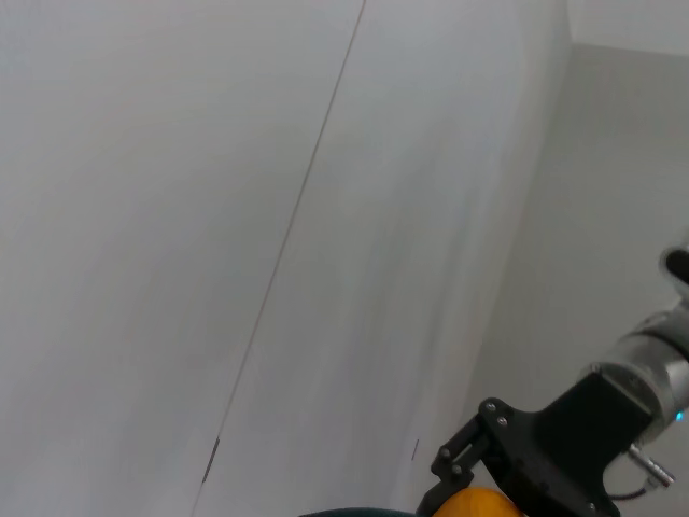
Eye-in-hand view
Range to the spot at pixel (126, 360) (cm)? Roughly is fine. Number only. 50
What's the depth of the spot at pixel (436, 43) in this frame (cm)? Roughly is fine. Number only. 91
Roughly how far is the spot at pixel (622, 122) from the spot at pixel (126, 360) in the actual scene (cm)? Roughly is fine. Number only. 157
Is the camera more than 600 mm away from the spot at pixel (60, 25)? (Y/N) N
